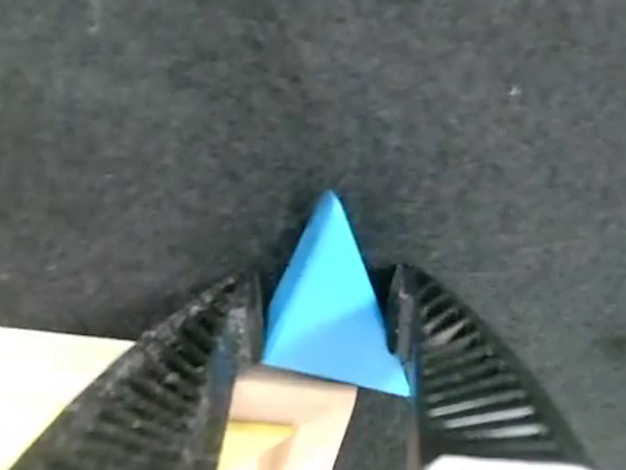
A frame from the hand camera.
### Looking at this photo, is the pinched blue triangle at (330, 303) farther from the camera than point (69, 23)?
Yep

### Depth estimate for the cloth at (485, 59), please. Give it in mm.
Approximately 115 mm.

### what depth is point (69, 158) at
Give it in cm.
Estimated at 10.6 cm.

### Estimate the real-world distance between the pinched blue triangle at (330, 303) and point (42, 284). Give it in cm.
approx 5.5 cm

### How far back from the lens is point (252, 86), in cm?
Point (252, 86) sits about 10.8 cm away.

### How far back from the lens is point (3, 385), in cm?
It's roughly 12.2 cm from the lens.

